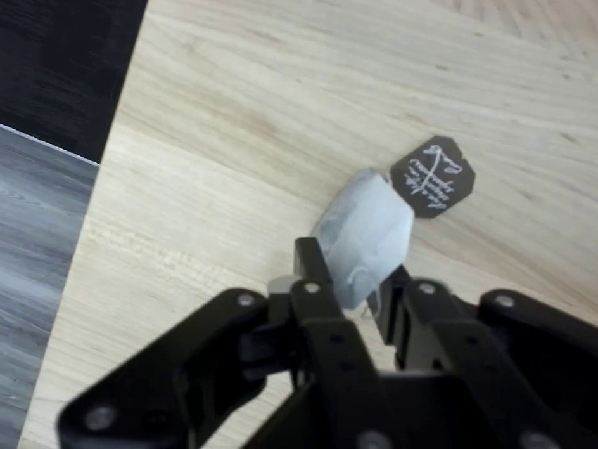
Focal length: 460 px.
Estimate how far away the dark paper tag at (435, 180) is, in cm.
18.5
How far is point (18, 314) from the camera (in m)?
1.21
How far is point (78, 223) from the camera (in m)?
1.13
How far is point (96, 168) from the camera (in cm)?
108.3
